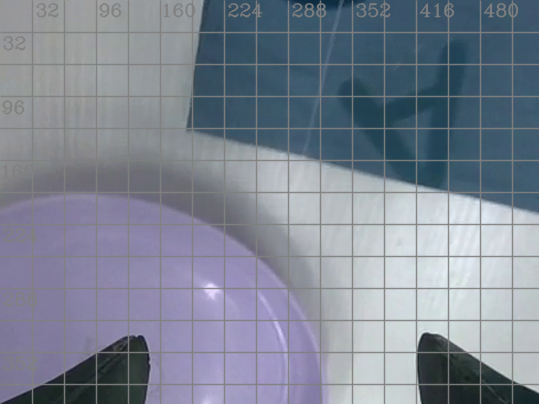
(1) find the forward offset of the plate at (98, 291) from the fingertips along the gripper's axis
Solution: Estimated 83 millimeters.
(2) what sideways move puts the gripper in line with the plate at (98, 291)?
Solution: 86 millimeters left, more or less.
